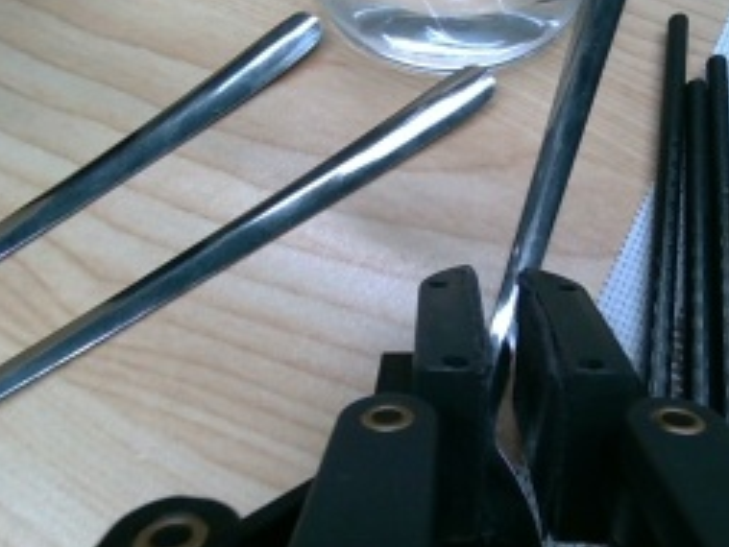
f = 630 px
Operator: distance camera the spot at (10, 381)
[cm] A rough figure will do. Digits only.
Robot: 12
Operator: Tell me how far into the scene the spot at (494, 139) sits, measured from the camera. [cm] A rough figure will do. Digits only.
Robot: 13
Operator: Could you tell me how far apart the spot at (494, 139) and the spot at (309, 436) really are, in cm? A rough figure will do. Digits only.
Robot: 7
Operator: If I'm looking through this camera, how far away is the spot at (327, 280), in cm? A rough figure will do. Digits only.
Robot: 12
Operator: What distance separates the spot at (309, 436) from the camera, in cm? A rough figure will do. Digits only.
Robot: 11
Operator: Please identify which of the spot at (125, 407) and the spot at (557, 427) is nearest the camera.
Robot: spot at (557, 427)
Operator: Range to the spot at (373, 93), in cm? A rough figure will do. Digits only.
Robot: 14
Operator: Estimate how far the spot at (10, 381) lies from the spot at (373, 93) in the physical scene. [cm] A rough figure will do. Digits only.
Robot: 9
